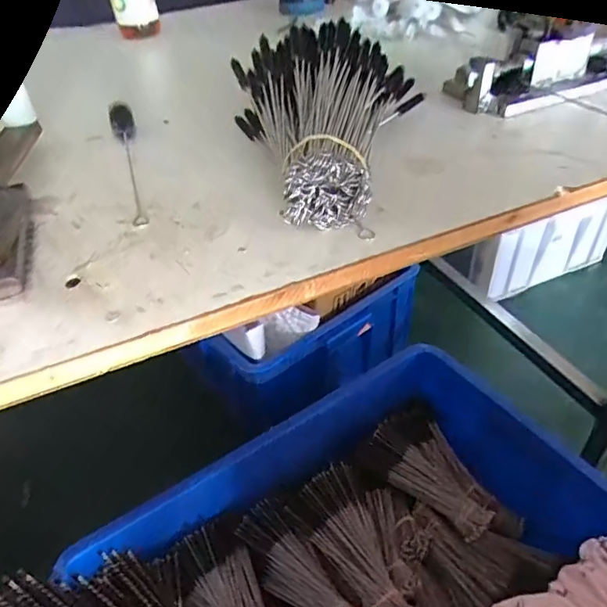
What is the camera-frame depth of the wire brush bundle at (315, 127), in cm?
33.6
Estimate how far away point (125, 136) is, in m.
0.36
